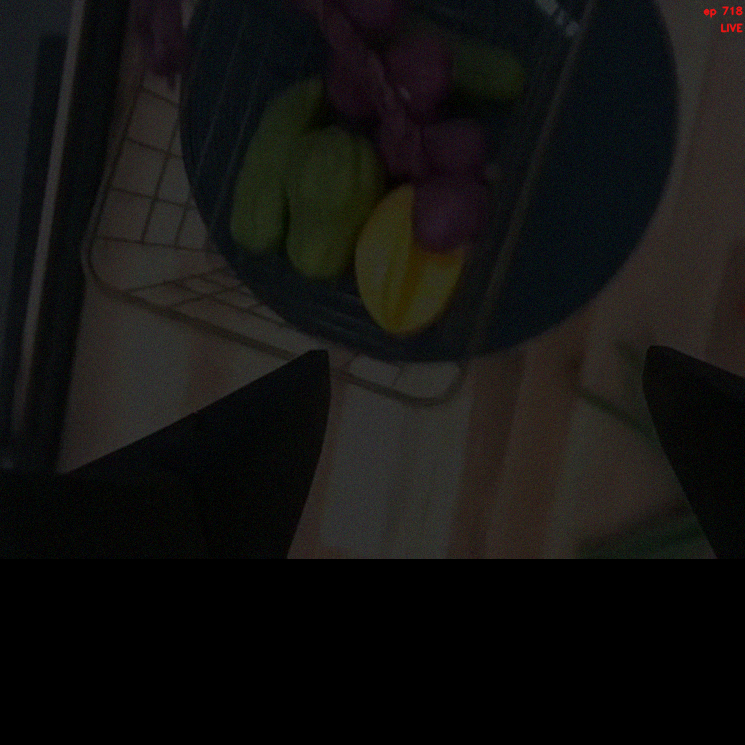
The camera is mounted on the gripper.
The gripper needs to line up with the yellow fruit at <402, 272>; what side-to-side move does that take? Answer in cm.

left 3.6

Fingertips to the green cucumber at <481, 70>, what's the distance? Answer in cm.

29.0

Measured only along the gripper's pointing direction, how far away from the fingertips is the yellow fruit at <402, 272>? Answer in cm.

21.4

